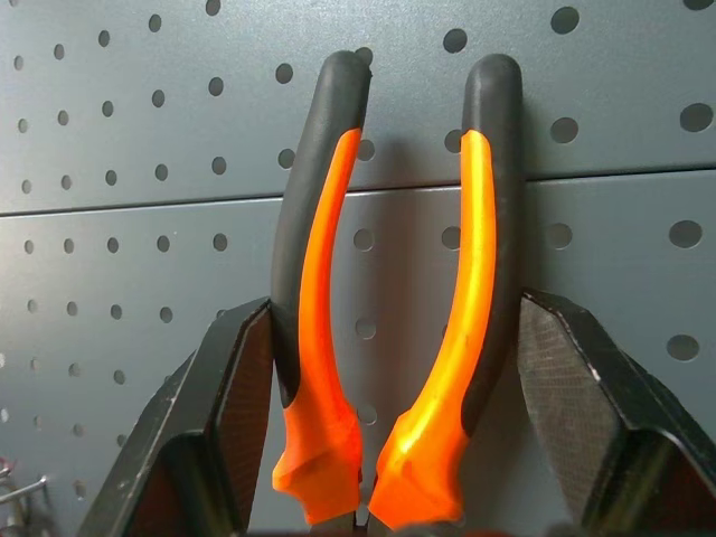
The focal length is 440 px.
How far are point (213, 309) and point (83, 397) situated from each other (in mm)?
77

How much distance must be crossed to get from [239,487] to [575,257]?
0.277ft

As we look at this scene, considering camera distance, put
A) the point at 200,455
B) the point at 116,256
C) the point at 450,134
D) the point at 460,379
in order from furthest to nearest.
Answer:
1. the point at 116,256
2. the point at 450,134
3. the point at 460,379
4. the point at 200,455

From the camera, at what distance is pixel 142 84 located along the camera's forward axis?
0.148 metres

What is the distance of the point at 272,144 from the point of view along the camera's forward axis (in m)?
0.130

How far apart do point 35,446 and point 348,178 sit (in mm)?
188

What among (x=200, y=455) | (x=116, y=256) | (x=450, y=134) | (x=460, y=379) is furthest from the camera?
(x=116, y=256)

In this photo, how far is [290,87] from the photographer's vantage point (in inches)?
4.99

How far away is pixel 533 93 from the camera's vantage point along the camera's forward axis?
0.336ft

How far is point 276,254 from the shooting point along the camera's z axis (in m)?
0.092

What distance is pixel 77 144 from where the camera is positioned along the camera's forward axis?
0.163 m

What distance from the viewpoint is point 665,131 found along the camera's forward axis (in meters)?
0.093

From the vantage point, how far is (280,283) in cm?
9.1

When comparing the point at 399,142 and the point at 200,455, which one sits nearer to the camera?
the point at 200,455

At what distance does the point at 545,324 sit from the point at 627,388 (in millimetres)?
20

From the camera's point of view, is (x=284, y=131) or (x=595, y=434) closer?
(x=595, y=434)

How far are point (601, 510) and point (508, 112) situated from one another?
0.241ft

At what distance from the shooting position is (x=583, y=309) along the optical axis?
81mm

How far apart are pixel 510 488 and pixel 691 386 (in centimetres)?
4.6

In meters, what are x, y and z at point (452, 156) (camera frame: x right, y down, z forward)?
(0.025, -0.028, 0.110)

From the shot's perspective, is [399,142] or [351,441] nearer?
[351,441]

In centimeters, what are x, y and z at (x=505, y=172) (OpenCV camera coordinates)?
(3.1, -1.9, 8.8)

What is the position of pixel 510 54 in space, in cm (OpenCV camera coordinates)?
(3.8, -5.1, 10.4)
